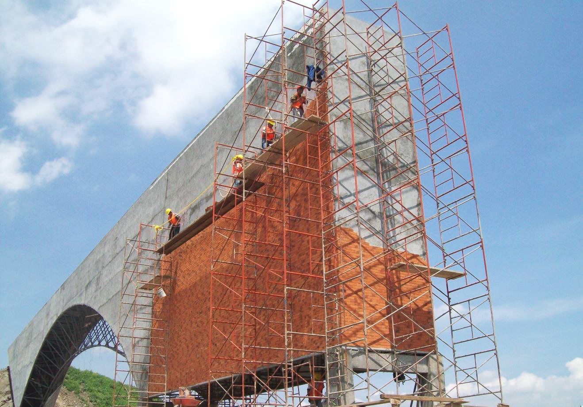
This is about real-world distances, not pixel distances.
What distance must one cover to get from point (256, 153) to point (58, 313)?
26106mm

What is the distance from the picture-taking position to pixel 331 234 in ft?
50.8

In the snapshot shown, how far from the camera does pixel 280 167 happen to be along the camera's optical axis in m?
17.5

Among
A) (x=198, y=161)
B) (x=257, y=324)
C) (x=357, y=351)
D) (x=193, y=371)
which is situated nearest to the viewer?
(x=357, y=351)

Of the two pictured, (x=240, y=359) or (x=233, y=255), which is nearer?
(x=240, y=359)

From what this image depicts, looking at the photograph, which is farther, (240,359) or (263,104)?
(263,104)

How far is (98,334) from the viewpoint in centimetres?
4078

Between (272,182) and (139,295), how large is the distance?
1146 centimetres

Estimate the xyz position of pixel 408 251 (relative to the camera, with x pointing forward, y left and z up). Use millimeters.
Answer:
(16297, -3193, -1316)

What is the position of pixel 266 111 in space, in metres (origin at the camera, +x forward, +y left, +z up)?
(18.62, 0.78, 2.87)

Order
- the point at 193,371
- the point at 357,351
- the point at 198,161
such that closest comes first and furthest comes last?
the point at 357,351 → the point at 193,371 → the point at 198,161

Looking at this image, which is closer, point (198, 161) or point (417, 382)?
point (417, 382)

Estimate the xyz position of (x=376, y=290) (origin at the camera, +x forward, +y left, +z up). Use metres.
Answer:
(15.26, -2.16, -2.23)

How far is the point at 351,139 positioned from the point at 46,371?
120 feet

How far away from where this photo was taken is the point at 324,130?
16.5 meters

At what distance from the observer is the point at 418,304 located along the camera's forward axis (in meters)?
15.9

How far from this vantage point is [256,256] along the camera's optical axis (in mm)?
17703

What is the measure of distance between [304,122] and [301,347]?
233 inches

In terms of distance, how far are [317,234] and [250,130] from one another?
650 cm

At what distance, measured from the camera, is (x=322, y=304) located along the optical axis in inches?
595

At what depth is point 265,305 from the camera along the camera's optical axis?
56.6ft

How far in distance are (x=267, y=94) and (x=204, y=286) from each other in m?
7.08

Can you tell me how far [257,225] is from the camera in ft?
60.4
